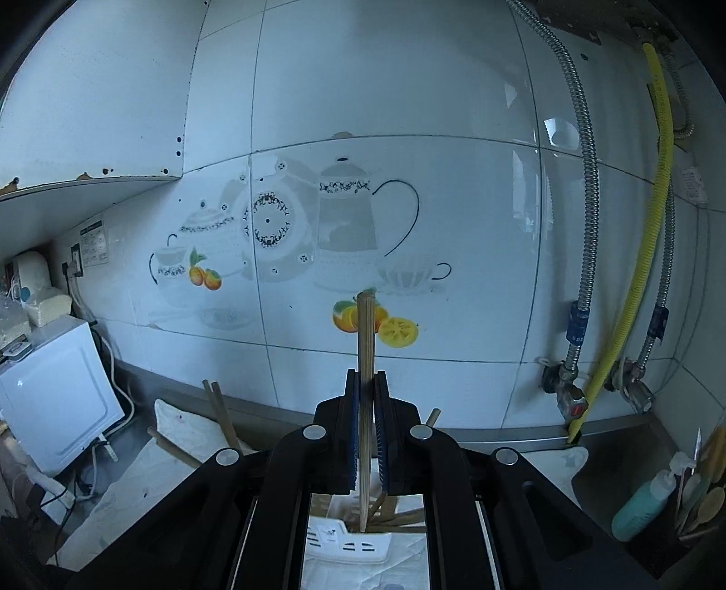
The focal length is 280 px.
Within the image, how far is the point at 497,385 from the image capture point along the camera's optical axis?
315 mm

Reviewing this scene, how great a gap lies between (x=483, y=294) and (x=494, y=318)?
3.2cm

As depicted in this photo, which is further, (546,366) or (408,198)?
(546,366)

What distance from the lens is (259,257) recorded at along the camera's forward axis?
323 mm

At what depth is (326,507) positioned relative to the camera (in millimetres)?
227

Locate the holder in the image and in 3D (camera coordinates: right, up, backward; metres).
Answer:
[349, 544], at (-0.013, -0.257, -0.224)

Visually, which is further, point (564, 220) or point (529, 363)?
point (529, 363)

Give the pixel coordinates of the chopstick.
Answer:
[365,363]

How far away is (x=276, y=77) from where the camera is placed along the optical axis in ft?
0.792

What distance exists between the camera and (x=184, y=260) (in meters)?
0.349

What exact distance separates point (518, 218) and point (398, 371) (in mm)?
227

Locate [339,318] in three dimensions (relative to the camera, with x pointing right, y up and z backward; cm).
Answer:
(-2.6, -1.2, -32.8)

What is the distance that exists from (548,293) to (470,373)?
0.135m

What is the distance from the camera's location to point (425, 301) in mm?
300

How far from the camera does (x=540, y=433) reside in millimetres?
311

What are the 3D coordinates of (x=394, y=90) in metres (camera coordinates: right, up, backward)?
(0.035, 0.232, -0.229)

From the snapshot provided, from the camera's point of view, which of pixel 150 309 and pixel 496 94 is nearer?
pixel 496 94

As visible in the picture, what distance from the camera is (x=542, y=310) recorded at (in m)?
0.273

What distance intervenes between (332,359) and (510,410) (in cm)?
25.2
